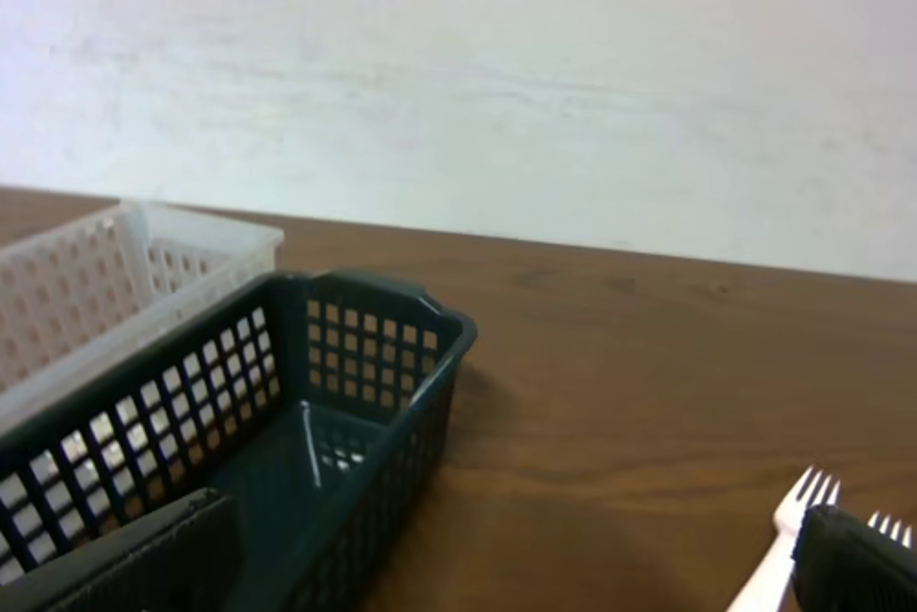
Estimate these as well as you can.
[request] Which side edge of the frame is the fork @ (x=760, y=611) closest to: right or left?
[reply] right
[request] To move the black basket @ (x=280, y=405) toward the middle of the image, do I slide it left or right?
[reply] right
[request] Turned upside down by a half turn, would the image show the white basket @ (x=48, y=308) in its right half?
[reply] yes
